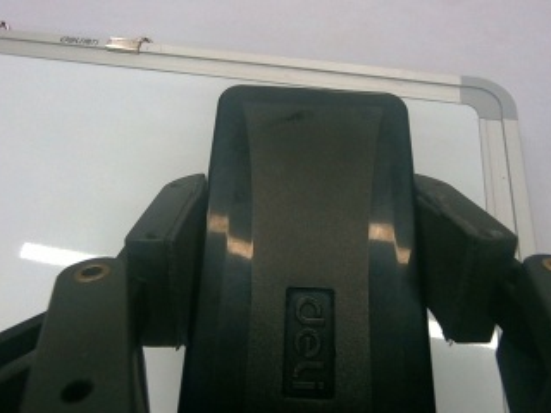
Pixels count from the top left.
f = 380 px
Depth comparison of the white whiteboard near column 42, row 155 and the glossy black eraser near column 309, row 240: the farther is the white whiteboard.
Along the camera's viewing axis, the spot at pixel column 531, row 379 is 0.061 m out.
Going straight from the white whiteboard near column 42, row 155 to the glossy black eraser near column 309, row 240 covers 0.155 m.
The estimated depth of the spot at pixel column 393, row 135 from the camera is 0.091 m.
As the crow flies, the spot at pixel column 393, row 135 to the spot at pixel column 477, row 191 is 0.093 m.
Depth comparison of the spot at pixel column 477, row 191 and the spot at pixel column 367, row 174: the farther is the spot at pixel column 477, row 191.
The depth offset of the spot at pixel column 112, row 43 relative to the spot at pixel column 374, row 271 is 0.128 m.
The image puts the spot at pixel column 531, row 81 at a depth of 0.200 m.
